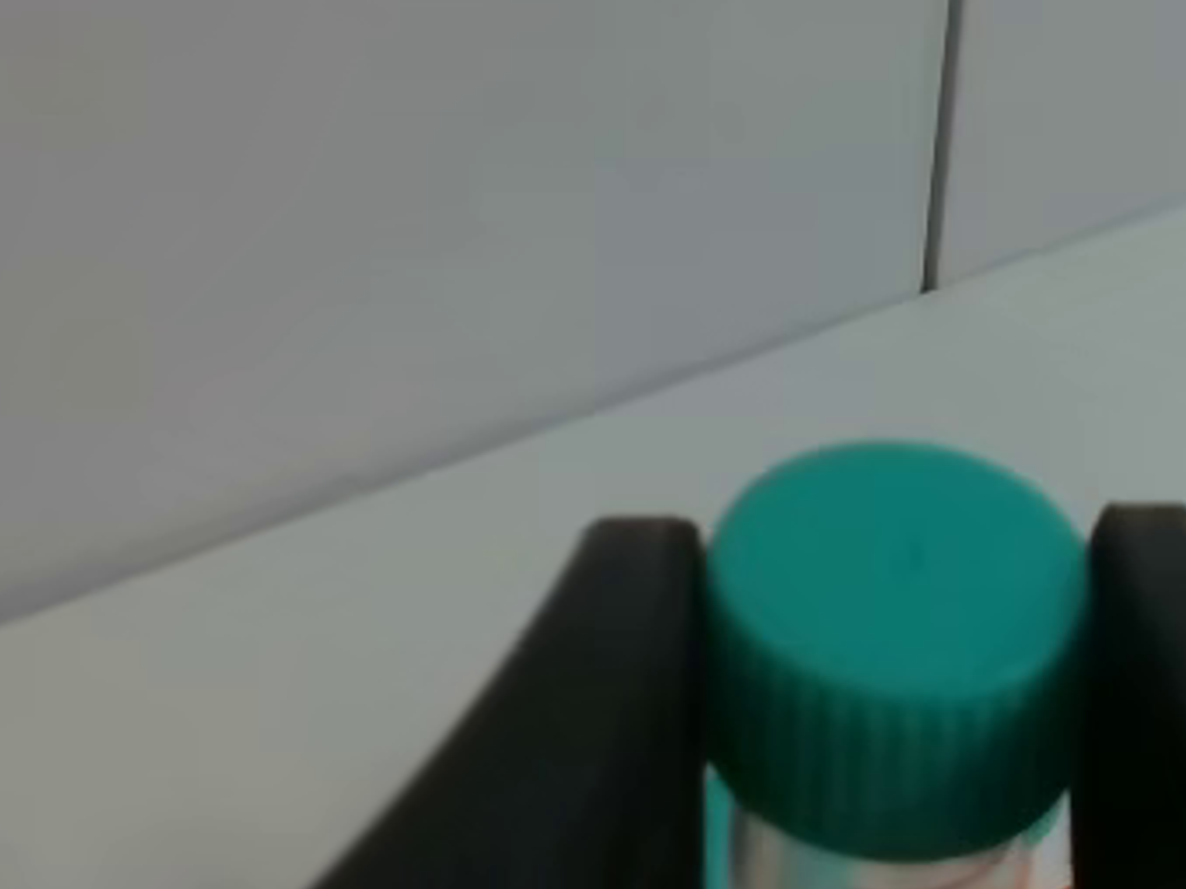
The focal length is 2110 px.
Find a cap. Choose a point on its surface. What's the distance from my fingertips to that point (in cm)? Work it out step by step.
Where the fingertips would meet: at (897, 665), depth ~ 12.4 cm
Cap: at (890, 645), depth ~ 10.7 cm
Forward = object depth - fingertip depth = 10.7 - 12.4 = -1.7 cm
Right of the fingertips ~ -0.1 cm
Down from the fingertips ~ -0.5 cm
Distance = sqrt(forward**2 + right**2 + down**2) = sqrt((-1.7)**2 + (-0.1)**2 + (-0.5)**2) = 1.8 cm
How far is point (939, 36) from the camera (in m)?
0.507
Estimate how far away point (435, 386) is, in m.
0.471
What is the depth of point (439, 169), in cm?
44.2
